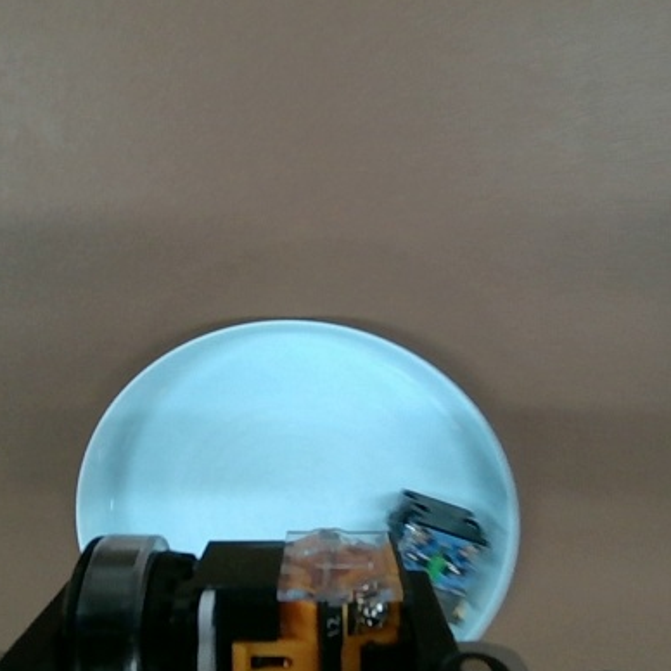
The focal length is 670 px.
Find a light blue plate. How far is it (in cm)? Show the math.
Pixel: (268, 429)
Edges: (108, 410), (518, 511)
Size in pixels = √((518 − 108)² + (511 − 410)²) = 422 px
True size ≈ 16.9 cm
Depth = focal length × true size ÷ size in pixels = 670 × 16.9 ÷ 422 = 26.8 cm
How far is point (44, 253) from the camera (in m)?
0.274
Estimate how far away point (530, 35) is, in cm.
24.1
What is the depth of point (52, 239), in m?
0.272
